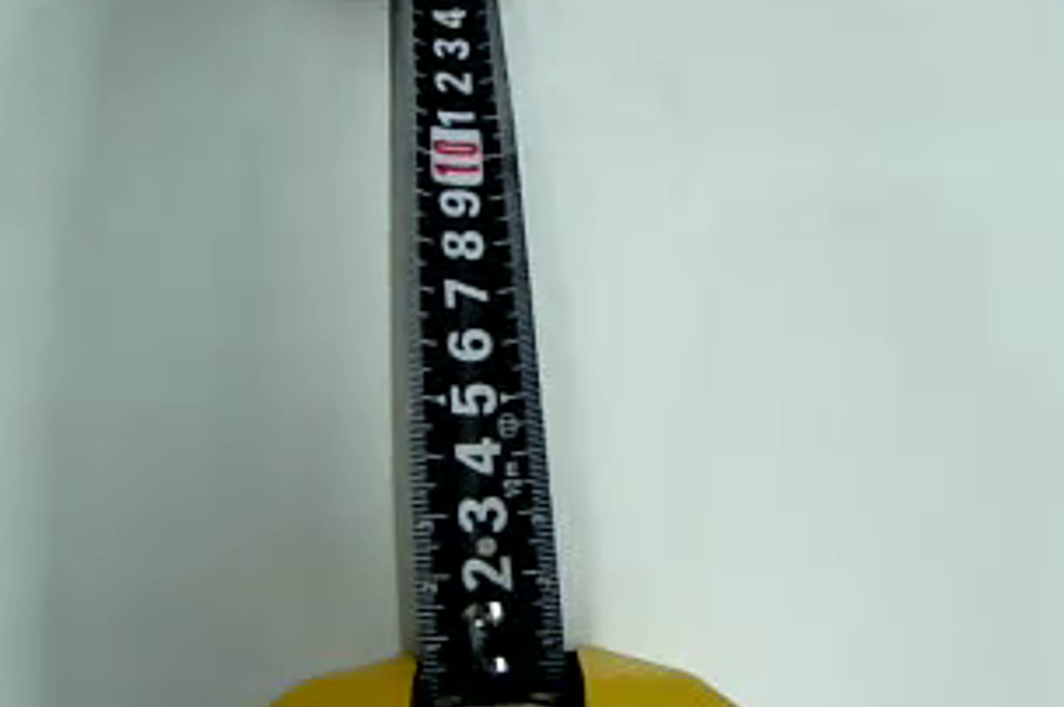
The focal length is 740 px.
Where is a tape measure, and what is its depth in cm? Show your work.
Pixel: (481, 523)
Edge pixels: (405, 337), (531, 330)
Span in pixels = √((531 − 405)² + (337 − 330)²) = 126 px
Physical span ≈ 2.2 cm
Depth = focal length × physical span ÷ span in pixels = 740 × 2.2 ÷ 126 = 12.9 cm
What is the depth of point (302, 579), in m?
0.131
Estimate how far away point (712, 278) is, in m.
0.149
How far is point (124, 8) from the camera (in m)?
0.181
